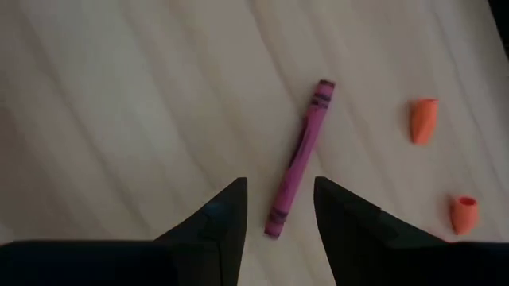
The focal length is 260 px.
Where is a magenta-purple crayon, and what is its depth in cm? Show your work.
Pixel: (301, 168)
Endpoints: (270, 237), (327, 81)
Size in pixels = √((327 − 270)² + (237 − 81)²) = 166 px
Actual size ≈ 8.3 cm
Depth = focal length × actual size ÷ size in pixels = 260 × 8.3 ÷ 166 = 13.0 cm
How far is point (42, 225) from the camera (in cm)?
11.4
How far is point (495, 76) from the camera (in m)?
0.154
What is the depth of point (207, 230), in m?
0.062
